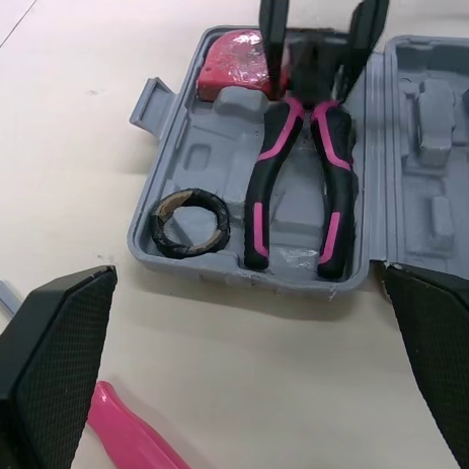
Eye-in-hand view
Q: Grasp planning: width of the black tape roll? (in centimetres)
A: 4.2 cm
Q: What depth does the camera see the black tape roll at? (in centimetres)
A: 22.2 cm
